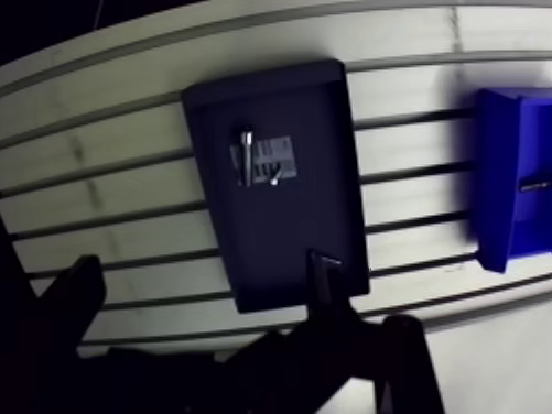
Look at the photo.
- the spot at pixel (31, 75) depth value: 32.5 cm
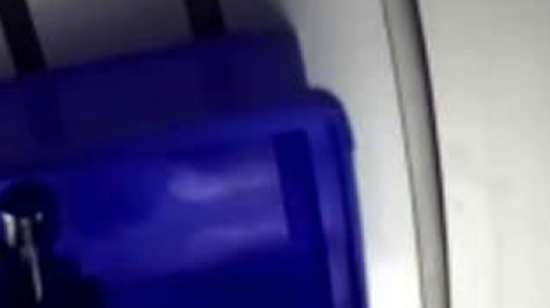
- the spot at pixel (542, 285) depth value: 20.2 cm
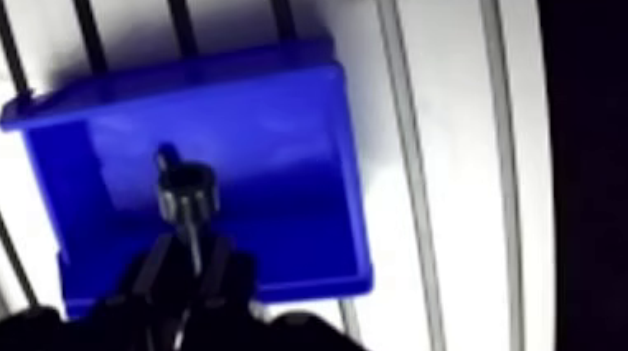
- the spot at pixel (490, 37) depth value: 30.6 cm
